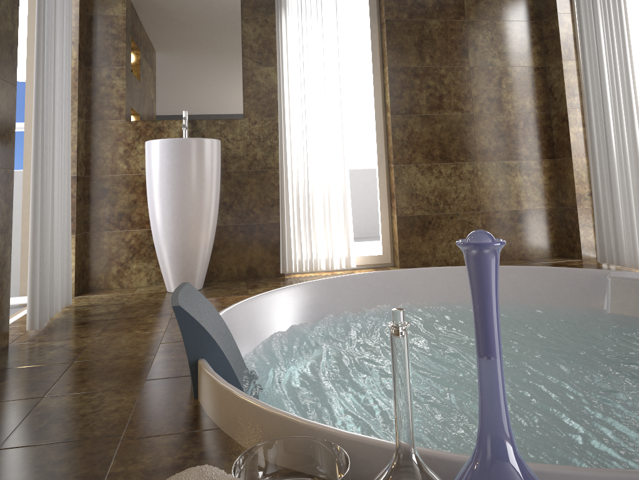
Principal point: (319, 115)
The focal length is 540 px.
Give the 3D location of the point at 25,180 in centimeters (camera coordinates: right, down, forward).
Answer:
(-173, 38, 318)

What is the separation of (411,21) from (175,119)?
6.05 ft

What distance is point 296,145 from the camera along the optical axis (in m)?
3.68

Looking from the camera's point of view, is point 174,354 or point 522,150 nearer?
point 174,354

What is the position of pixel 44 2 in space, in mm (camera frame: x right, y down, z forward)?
(-1312, -538, 2574)

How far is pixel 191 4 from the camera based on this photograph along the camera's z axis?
3727 millimetres

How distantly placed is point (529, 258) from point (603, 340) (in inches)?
93.0

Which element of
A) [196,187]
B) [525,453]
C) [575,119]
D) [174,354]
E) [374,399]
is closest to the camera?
[525,453]

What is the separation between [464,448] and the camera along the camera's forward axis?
103cm

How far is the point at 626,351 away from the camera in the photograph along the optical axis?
61.3 inches

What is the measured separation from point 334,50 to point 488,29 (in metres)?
1.22

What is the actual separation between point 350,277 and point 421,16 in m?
2.33

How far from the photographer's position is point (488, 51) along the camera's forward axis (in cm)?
409

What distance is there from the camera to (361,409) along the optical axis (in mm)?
1243

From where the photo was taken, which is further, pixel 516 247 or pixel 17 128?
pixel 516 247

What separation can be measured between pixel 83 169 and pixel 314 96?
1577 millimetres

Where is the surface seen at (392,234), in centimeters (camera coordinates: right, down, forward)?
(52, 86, 389)

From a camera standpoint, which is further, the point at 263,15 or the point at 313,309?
the point at 263,15

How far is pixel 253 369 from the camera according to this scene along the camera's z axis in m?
1.53

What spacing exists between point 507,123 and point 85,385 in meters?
3.27

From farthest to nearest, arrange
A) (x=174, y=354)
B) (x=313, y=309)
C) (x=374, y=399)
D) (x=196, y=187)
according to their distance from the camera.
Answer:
(x=196, y=187) → (x=313, y=309) → (x=174, y=354) → (x=374, y=399)

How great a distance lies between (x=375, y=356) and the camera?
1.60 m

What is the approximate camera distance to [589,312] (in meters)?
2.02
